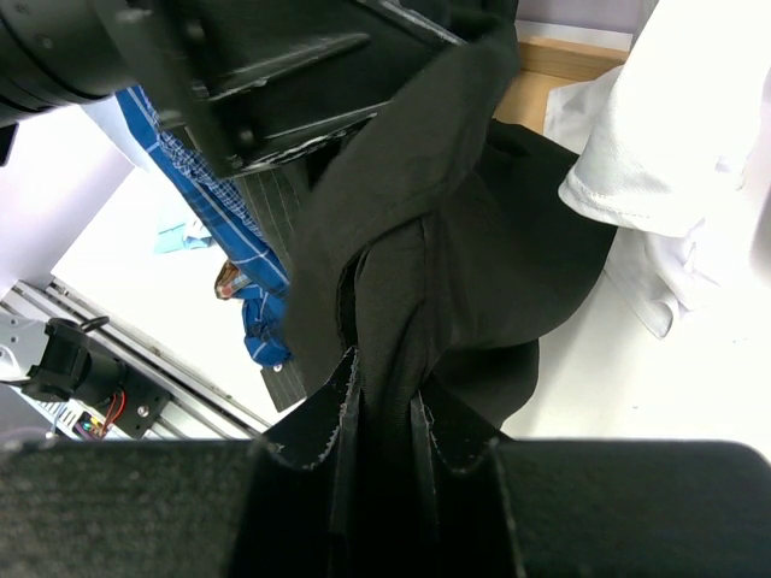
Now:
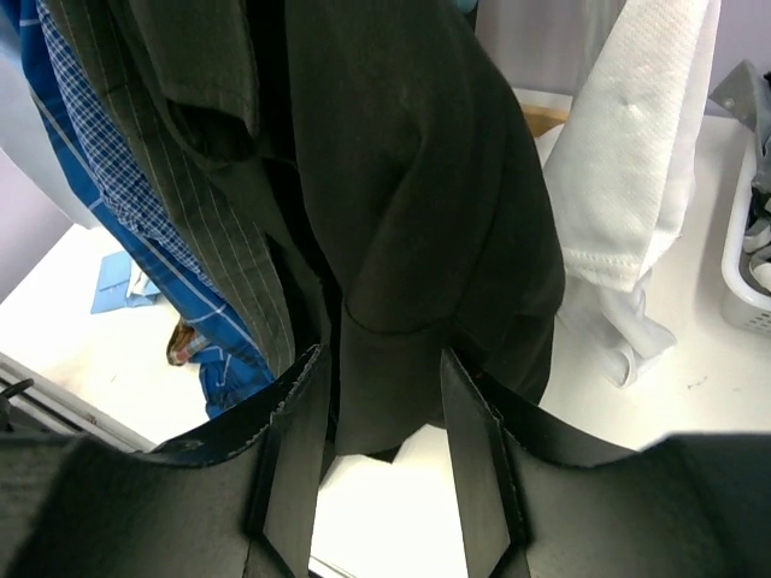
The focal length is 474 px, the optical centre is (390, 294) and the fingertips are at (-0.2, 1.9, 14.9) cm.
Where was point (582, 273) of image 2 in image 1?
[631, 221]
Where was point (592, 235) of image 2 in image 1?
[642, 181]
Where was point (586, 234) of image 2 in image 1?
[636, 180]
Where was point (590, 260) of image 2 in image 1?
[637, 206]
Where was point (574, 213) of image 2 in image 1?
[625, 160]
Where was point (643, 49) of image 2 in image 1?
out of view
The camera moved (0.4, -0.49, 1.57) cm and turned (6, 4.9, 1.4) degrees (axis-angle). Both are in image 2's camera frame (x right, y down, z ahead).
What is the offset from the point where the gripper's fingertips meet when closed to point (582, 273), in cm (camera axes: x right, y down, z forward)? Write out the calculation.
Match in image 1: (631, 221)
Lens distortion: small
With the camera's turn undone = (631, 221) rotated by (-6, -4.9, -1.4) degrees = (579, 268)
Parallax in y = 268 - 273 = -5 px, too small to triangulate
Estimated depth ~ 23.7 cm
Right of the camera = (x - centre x) * depth / focal length = (582 - 390) * 23.7 / 474 = 9.6 cm
Down from the camera = (y - centre y) * depth / focal length = (273 - 294) * 23.7 / 474 = -1.1 cm
Offset = (right, down, depth) - fingertips = (9.6, -1.1, 23.7) - (-0.2, 1.9, 14.9) = (9.8, -3.0, 8.8) cm
Is that point where the fingertips would close? no
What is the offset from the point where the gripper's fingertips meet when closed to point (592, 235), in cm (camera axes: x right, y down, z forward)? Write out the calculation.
Match in image 1: (642, 181)
Lens distortion: small
With the camera's turn undone = (642, 181) rotated by (-6, -4.9, -1.4) degrees = (586, 231)
Parallax in x = 586 - 592 = -6 px, too small to triangulate
Estimated depth ~ 22.4 cm
Right of the camera = (x - centre x) * depth / focal length = (592 - 390) * 22.4 / 474 = 9.5 cm
Down from the camera = (y - centre y) * depth / focal length = (235 - 294) * 22.4 / 474 = -2.8 cm
Offset = (right, down, depth) - fingertips = (9.5, -2.8, 22.4) - (-0.2, 1.9, 14.9) = (9.7, -4.7, 7.5) cm
Is that point where the fingertips would close? no
